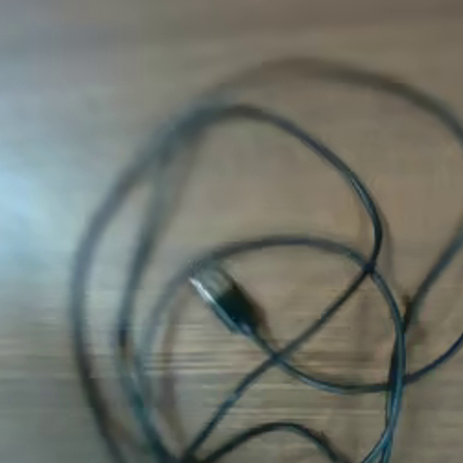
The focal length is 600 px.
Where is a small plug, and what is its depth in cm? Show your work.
Pixel: (214, 284)
Opposite edges: (202, 270), (255, 333)
Apparent size = sqrt((255 - 202)^2 + (333 - 270)^2) = 82 px
Real size ≈ 3.8 cm
Distance from the camera = focal length * real size / apparent size = 600 * 3.8 / 82 = 27.8 cm
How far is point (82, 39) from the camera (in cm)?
28.2
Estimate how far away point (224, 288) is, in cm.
27.4
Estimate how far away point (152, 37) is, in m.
0.278
